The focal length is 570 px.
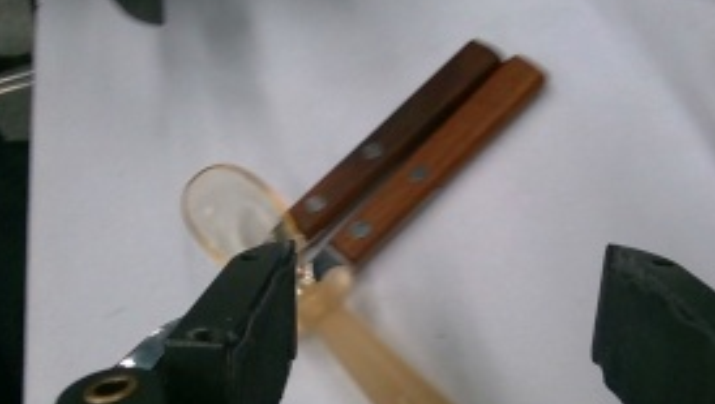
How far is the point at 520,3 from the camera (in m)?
0.228

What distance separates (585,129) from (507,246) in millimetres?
53

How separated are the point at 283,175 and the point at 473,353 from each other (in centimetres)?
9.1

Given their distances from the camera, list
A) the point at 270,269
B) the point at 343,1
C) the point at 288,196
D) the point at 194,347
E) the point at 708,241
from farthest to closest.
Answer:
the point at 343,1 > the point at 288,196 > the point at 708,241 > the point at 270,269 > the point at 194,347

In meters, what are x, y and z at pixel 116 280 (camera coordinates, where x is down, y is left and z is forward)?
(0.026, 0.080, 0.192)

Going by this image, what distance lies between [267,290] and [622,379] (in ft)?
0.196

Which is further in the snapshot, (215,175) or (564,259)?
(215,175)

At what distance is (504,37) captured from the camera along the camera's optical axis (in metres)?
0.220

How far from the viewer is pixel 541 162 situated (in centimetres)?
18.9

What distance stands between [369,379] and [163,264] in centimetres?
8.6

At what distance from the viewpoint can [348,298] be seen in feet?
0.577

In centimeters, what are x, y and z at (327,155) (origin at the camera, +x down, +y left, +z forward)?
(-1.6, 1.0, 20.5)

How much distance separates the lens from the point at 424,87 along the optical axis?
200mm

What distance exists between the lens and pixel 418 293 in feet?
0.567

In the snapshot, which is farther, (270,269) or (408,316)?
(408,316)

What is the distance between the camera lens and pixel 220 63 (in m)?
0.237

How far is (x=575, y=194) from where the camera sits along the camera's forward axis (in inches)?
7.14
